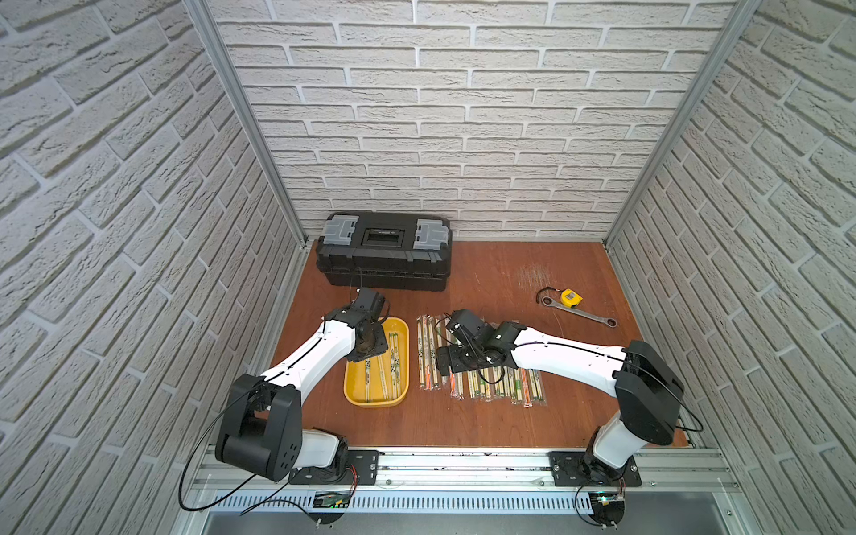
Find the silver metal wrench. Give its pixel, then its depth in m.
(549, 302), 1.053 m
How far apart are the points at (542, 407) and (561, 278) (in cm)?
45.8
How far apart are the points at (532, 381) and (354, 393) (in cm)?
48.5
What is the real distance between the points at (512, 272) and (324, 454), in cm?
78.9
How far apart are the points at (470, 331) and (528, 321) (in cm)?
42.0
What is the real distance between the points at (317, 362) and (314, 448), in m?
0.184
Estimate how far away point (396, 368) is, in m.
0.906
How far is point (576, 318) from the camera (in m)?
1.022
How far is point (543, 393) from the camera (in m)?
0.870
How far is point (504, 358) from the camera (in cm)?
60.6
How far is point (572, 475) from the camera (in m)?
0.746
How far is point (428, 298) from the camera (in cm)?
106.5
